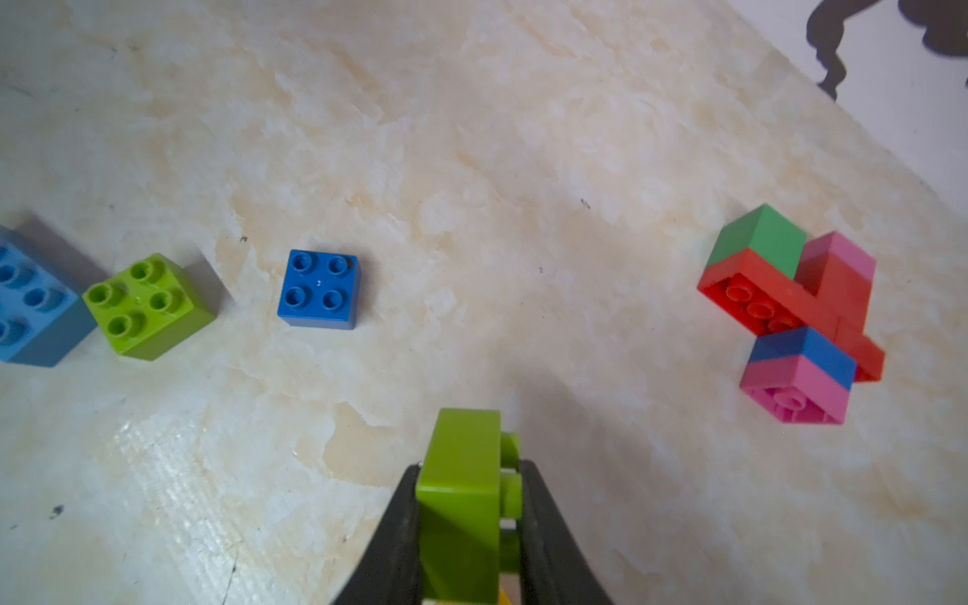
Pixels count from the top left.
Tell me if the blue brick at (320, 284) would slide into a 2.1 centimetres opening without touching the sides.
No
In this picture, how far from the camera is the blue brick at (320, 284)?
16.3 centimetres
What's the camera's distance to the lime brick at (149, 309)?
14.8 centimetres
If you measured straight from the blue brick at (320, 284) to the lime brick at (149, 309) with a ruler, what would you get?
7.1 centimetres
